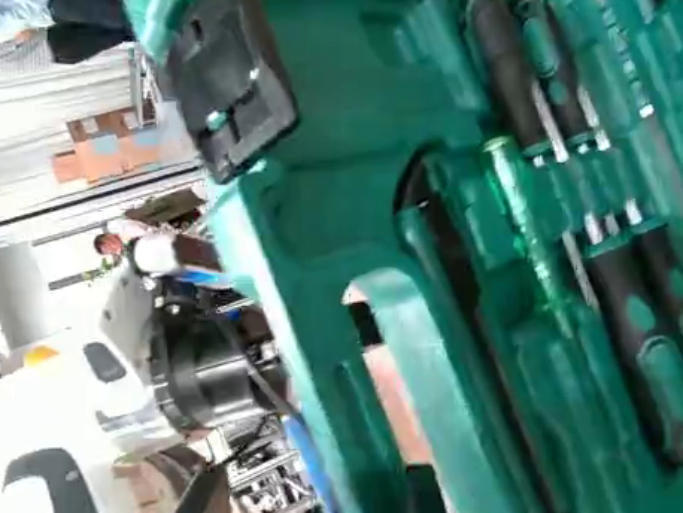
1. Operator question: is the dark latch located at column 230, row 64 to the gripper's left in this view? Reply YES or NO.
YES
